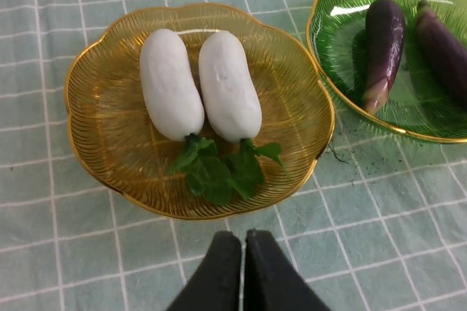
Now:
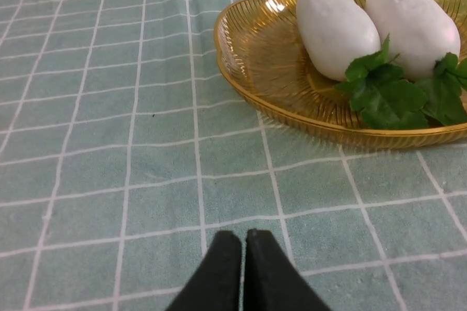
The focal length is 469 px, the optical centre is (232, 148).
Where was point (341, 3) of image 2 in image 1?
[174, 81]
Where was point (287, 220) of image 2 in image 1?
[125, 276]
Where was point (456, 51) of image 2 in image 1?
[257, 131]
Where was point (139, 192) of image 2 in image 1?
[6, 255]
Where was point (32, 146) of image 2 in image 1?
out of view
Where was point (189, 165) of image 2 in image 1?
[47, 226]
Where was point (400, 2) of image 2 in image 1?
[221, 82]
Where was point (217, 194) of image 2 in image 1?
[72, 255]
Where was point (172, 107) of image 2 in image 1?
[28, 158]
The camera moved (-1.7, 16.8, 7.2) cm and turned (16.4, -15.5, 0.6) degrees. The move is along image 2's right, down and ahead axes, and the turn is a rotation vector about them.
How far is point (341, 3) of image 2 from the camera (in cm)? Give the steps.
Same point in image 1: (174, 81)
Lens distortion: small
With the camera's turn undone = (174, 81) rotated by (-16.4, 15.5, -0.6) degrees = (303, 217)
Disparity in y = 217 - 3 = 214 px
Pixels from centre = 217 - 148 = 69 px
Depth = (focal length × move down - pixels from centre × move ahead) / disparity = (469 × 16.8 - 69 × 7.2) / 214 = (7879.2 - 496.8) / 214 = 7382.4 / 214 = 34.5 cm
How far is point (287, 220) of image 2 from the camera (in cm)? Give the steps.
Same point in image 1: (125, 276)
Lens distortion: small
With the camera's turn undone = (125, 276) rotated by (-16.4, 15.5, -0.6) degrees = (251, 433)
Disparity in y = 433 - 220 = 213 px
Pixels from centre = 433 - 148 = 285 px
Depth = (focal length × move down - pixels from centre × move ahead) / disparity = (469 × 16.8 - 285 × 7.2) / 213 = (7879.2 - 2052) / 213 = 5827.2 / 213 = 27.4 cm
